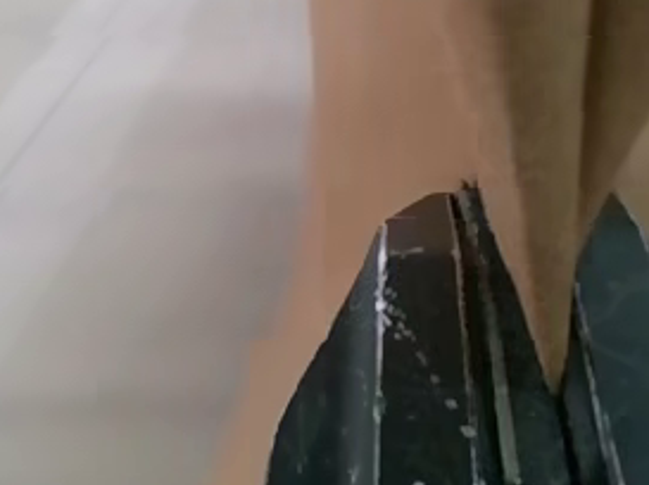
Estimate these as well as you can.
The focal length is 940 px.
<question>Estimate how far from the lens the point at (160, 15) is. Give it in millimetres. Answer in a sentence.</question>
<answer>Along the camera's viewing axis, the point at (160, 15) is 374mm out.</answer>
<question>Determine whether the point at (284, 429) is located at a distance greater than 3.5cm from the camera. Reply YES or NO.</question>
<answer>YES</answer>
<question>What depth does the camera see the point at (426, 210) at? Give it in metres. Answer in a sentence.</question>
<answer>The camera is separated from the point at (426, 210) by 0.076m.</answer>
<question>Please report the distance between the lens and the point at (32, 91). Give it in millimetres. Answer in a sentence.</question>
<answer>In camera coordinates, the point at (32, 91) has a depth of 347mm.</answer>
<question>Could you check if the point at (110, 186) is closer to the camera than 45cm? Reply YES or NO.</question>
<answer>YES</answer>
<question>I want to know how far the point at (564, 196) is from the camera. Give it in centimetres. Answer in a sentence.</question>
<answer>The estimated depth of the point at (564, 196) from the camera is 6.0cm.</answer>
